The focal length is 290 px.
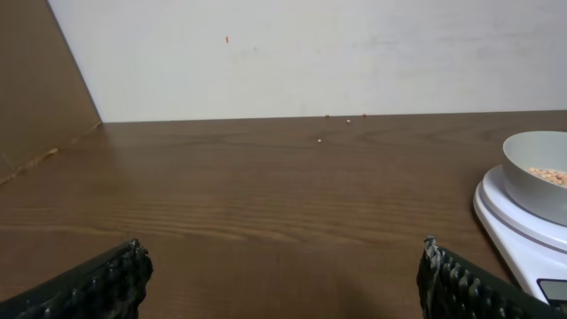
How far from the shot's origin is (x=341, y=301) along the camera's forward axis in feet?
0.83

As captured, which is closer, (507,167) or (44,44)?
(507,167)

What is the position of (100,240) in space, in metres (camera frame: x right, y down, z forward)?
(-0.219, 0.097, 0.344)

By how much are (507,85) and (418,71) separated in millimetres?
168

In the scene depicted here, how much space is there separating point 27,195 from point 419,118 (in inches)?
26.83

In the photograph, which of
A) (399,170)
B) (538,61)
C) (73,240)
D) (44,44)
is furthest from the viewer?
(44,44)

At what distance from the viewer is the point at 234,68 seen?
57.4cm

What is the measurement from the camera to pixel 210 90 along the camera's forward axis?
0.60 metres

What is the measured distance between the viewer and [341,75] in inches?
21.85

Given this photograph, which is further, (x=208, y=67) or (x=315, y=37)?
(x=208, y=67)

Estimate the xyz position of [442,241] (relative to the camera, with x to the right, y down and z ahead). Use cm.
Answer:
(16.8, 8.6, 30.0)

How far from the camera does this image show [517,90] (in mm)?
531

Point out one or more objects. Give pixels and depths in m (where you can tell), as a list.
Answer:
- bowl (539, 175)
- brown panel (40, 88): 0.546 m

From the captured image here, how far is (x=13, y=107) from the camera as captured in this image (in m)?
0.50

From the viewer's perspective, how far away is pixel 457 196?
1.171 ft

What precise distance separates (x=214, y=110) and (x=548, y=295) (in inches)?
22.90

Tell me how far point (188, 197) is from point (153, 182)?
0.264 ft

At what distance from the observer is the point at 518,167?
25.8cm
